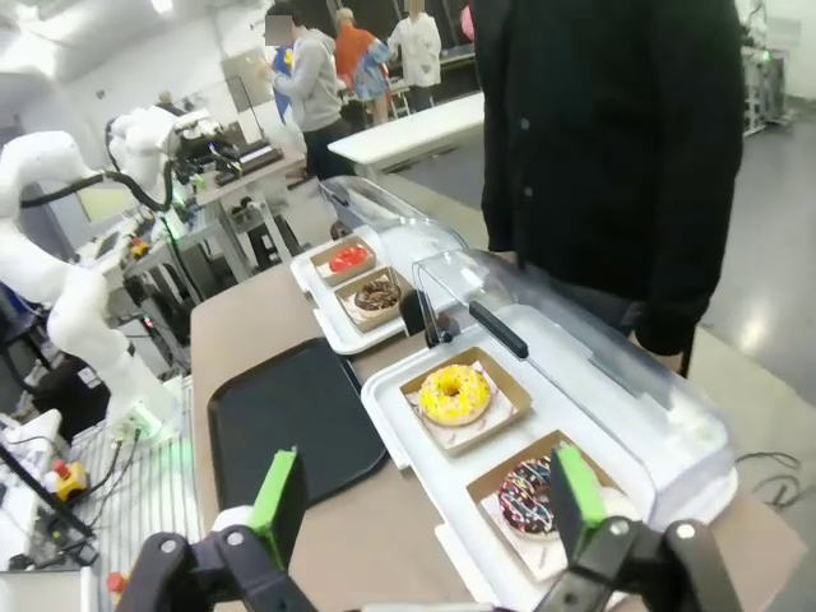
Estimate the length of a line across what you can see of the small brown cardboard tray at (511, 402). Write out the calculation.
Physical size ≈ 12.7 cm
Opposite edges: (423, 424), (509, 374)
Size in pixels = √((509 − 423)² + (424 − 374)²) = 99 px
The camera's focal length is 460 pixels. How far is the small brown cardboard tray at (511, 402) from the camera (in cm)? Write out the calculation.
Distance = focal length × physical size / size in pixels = 460 × 12.7 / 99 = 59.0 cm
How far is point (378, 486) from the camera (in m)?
0.552
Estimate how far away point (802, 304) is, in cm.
128.9
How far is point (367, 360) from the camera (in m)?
0.771
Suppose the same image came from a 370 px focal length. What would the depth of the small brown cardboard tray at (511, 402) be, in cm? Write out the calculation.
Distance = focal length × physical size / size in pixels = 370 × 12.7 / 99 = 47.5 cm
